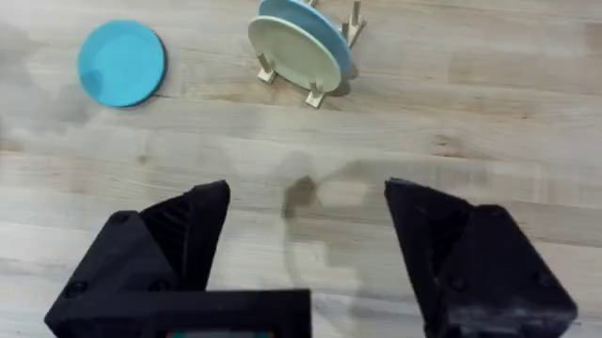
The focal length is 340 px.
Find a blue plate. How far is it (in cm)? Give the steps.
Location: (122, 53)
Edges: (78, 63), (165, 63)
Apparent span = 165 - 78 = 87 px
Physical span ≈ 11.6 cm
Depth = focal length × physical span / apparent span = 340 × 11.6 / 87 = 45.3 cm
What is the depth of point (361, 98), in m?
0.433
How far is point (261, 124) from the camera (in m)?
0.436
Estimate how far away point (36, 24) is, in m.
0.462
